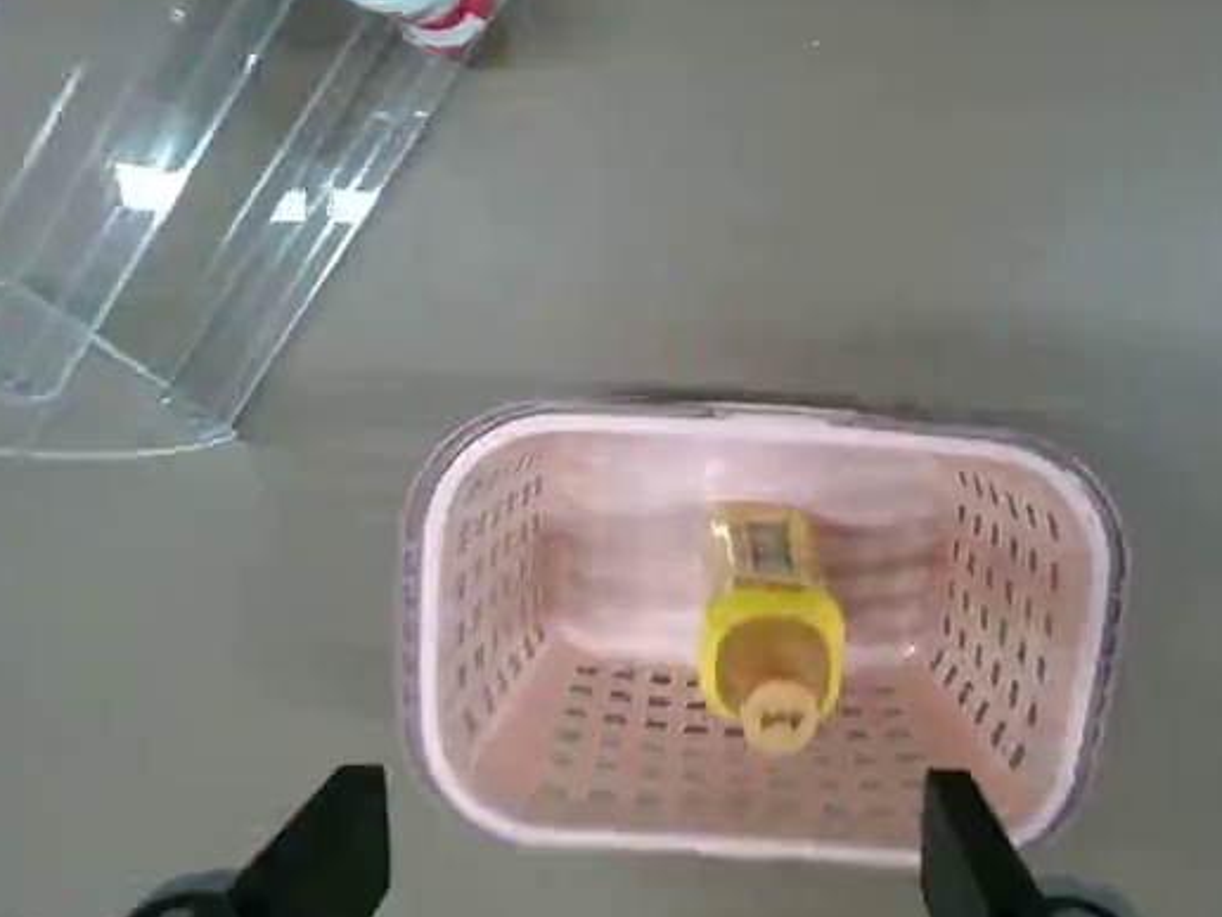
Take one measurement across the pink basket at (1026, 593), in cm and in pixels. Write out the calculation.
True size ≈ 30.1 cm
Edges: (400, 609), (1116, 648)
Size in the image = √((1116 − 400)² + (648 − 609)²) = 717 px
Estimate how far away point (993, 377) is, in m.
0.535
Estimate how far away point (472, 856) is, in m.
0.601
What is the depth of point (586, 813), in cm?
42.0
